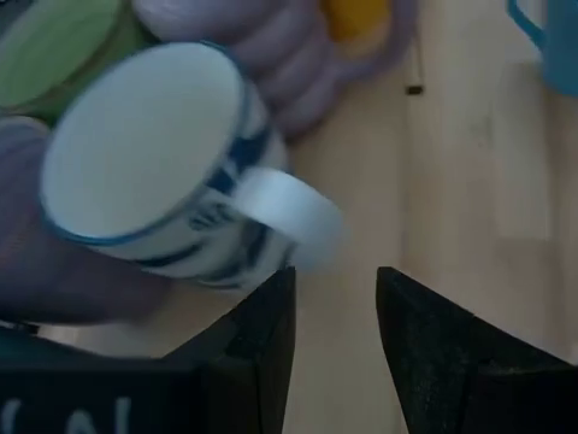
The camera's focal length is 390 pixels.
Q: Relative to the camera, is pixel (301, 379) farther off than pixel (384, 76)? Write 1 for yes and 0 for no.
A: 0
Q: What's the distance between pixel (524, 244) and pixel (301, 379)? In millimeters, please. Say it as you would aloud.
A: Two hundred thirty millimetres.
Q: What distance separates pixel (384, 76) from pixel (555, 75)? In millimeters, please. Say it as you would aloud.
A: Two hundred fourteen millimetres.
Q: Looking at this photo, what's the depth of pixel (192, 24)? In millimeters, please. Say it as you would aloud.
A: One hundred seventy millimetres.
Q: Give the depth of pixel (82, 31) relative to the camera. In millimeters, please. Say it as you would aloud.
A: One hundred eighty-six millimetres.
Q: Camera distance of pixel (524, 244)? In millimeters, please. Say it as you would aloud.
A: Three hundred six millimetres.
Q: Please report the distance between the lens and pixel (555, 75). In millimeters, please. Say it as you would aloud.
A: Three hundred forty-two millimetres.
